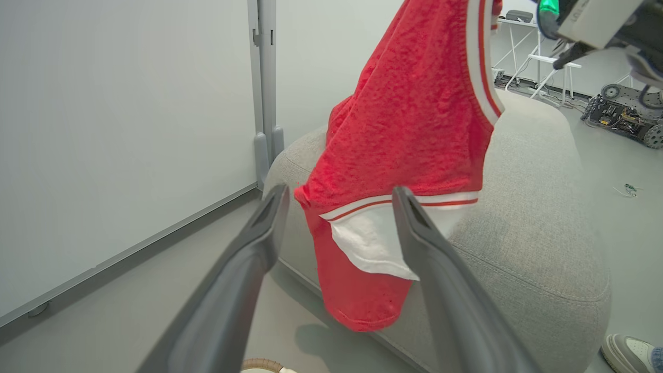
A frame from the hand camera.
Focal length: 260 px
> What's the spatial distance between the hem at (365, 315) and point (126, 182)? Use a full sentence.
The hem at (365, 315) and point (126, 182) are 51.3 centimeters apart.
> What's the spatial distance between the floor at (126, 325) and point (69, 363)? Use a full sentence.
The floor at (126, 325) and point (69, 363) are 10.0 centimeters apart.
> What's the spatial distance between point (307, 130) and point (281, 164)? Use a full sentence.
Point (307, 130) and point (281, 164) are 46.8 centimeters apart.
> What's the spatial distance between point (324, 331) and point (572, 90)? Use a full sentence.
Point (324, 331) and point (572, 90) are 391.2 centimeters apart.
